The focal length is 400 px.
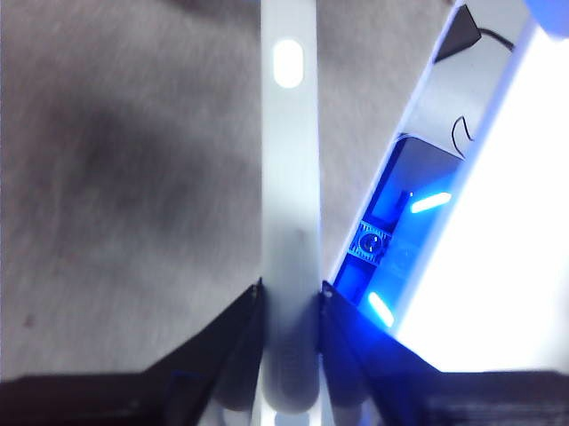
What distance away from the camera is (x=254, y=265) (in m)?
0.245

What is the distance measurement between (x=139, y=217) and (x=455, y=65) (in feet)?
3.448

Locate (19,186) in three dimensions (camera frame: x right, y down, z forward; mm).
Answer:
(-160, -16, 239)

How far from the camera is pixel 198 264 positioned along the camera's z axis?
24.4 cm

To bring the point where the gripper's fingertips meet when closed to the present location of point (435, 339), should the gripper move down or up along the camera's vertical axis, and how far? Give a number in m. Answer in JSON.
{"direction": "down", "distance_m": 0.048}

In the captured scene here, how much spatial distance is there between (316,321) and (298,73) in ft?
0.236

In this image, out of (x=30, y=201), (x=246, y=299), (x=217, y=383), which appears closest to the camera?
(x=217, y=383)

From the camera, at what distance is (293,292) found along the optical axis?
4.53 inches

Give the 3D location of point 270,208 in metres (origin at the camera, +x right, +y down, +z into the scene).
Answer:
(-0.006, -0.002, 0.116)

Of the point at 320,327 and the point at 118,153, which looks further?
the point at 118,153

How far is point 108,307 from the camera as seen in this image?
24.0 centimetres

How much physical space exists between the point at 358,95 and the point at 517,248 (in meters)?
0.139

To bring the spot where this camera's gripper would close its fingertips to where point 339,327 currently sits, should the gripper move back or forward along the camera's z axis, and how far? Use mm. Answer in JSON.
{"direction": "back", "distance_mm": 24}

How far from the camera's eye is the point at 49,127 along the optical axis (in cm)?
24.1

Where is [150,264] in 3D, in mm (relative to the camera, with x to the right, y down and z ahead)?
(-84, 31, 242)

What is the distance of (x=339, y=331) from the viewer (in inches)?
3.83

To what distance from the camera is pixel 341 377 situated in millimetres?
99

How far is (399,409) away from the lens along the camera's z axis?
6.3cm

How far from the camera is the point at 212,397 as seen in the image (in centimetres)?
7.6

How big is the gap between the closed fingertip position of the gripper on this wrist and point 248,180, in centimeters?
13.6

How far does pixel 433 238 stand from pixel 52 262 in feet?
0.761

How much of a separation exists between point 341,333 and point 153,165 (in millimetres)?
185

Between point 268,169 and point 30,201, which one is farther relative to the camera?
point 30,201

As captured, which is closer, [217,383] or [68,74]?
[217,383]

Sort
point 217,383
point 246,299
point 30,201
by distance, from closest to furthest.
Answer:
point 217,383 → point 246,299 → point 30,201

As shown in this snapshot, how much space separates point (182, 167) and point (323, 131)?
8.9cm

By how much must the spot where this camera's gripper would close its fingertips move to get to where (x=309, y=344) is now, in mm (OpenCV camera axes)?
(4, 8, -8)
